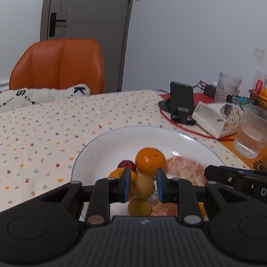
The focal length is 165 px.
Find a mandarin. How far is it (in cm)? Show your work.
Location: (151, 161)
Endpoints: (137, 170), (163, 153)
Size in the image = sqrt((163 - 137)**2 + (170 - 153)**2) = 31 px
Physical size ~ 4.1 cm
Depth = focal length * physical size / size in the image = 165 * 4.1 / 31 = 21.8 cm
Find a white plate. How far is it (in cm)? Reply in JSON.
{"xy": [106, 146], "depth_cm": 23.5}
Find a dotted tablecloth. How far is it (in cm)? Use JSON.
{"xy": [35, 135], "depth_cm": 27.2}
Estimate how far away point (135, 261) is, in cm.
3.9
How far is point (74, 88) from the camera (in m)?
0.593
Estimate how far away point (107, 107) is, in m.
0.402
